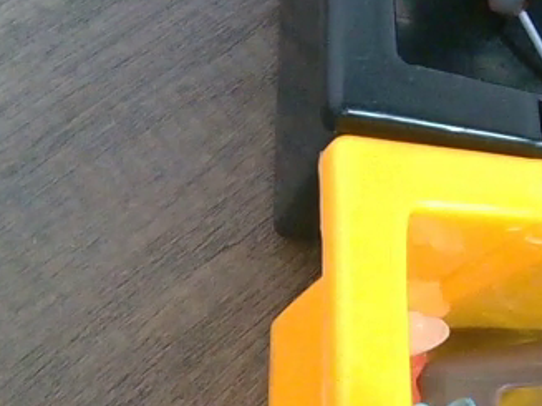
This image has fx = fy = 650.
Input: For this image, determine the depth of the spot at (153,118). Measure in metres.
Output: 0.165 m
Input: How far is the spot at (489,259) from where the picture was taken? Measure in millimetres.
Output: 99 mm
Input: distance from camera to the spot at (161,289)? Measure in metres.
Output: 0.150 m
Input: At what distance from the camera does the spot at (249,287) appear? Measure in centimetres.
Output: 15.5 cm
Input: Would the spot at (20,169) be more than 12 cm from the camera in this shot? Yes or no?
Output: yes
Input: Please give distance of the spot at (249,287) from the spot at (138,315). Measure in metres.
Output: 0.026 m
